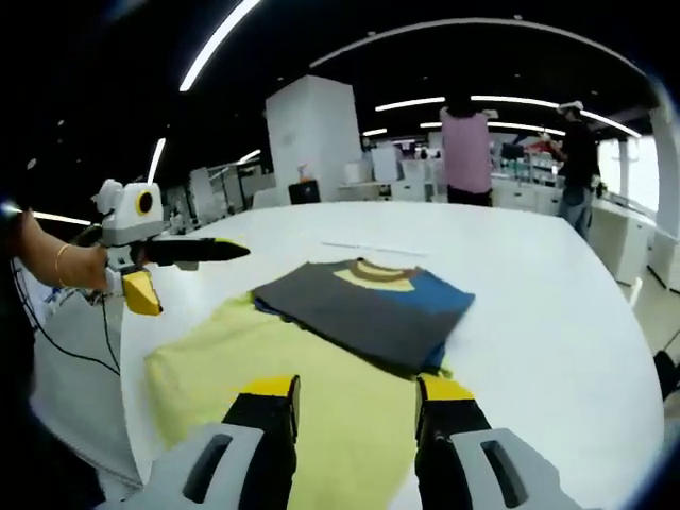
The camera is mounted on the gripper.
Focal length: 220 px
How much distance separates the camera from pixel (522, 176)?
[A] 220.9cm
[B] 376.3cm
B
How much distance separates the camera from pixel (516, 177)?
[A] 387.6cm
[B] 96.4cm
[C] 777.2cm
[D] 193.3cm
A
How much distance separates the camera from pixel (465, 346)?
[A] 21.7cm
[B] 14.2cm
A
How much distance separates the camera from pixel (487, 318)?
[A] 69.1cm
[B] 24.9cm
[C] 41.5cm
B
How much distance separates the camera from pixel (312, 441)?
[A] 14.4cm
[B] 27.2cm
A
